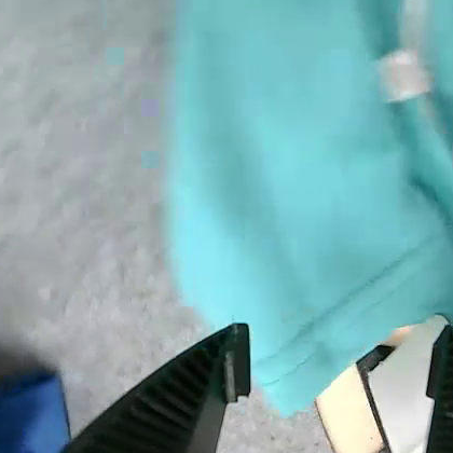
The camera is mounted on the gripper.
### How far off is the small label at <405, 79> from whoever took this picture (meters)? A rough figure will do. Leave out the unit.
0.17

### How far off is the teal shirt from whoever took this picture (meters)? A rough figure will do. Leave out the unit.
0.20

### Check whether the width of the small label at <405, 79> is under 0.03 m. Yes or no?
Yes.

